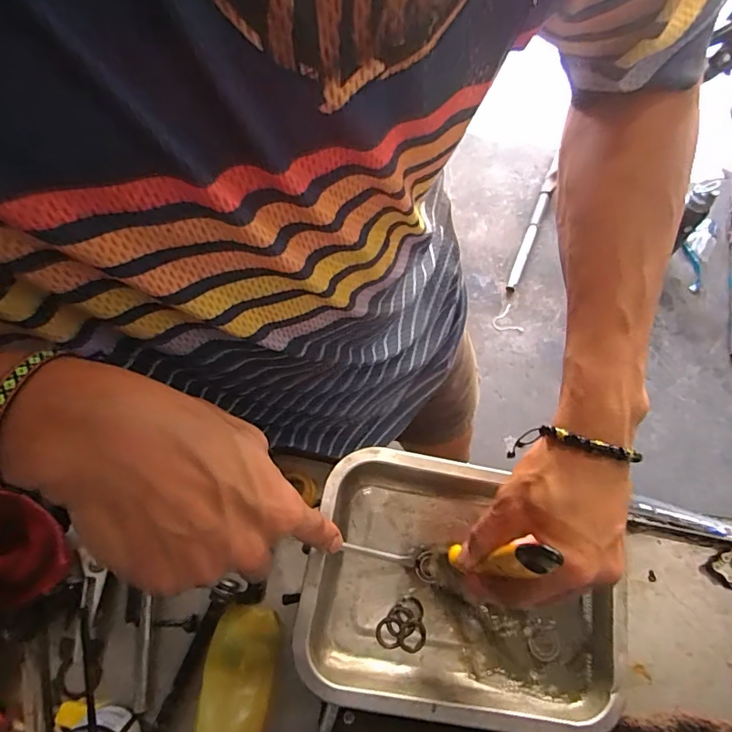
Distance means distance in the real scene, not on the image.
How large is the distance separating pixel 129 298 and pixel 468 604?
13.60 inches

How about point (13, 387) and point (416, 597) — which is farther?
point (416, 597)

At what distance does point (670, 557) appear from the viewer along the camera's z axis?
1.343 feet

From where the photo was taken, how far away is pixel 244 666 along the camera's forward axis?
0.378m

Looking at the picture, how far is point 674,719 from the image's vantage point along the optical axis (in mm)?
353

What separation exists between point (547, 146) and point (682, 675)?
1910 millimetres

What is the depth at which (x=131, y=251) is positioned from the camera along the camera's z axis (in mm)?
217

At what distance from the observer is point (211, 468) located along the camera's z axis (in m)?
0.221

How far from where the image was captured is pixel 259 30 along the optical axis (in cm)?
16.5

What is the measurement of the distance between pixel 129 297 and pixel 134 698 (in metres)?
0.333

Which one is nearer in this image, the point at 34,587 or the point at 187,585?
the point at 187,585

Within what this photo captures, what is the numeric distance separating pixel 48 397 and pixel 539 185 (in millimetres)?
1862

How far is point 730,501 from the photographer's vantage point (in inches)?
52.77

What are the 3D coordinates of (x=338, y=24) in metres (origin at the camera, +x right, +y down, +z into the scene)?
(-0.009, -0.118, 0.171)

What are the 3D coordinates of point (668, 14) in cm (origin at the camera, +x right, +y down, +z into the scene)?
(15.3, -17.6, 23.9)

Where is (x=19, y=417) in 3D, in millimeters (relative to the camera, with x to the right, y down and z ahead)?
(-137, 21, 195)

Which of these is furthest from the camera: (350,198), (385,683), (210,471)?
(385,683)

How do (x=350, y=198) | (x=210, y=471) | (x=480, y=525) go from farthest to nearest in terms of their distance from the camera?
(x=480, y=525) > (x=350, y=198) > (x=210, y=471)

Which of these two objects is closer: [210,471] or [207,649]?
[210,471]

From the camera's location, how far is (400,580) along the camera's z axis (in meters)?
0.397

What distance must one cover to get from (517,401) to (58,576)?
1.251m

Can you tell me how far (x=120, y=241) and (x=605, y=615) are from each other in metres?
0.426

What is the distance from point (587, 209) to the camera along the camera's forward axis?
314 mm
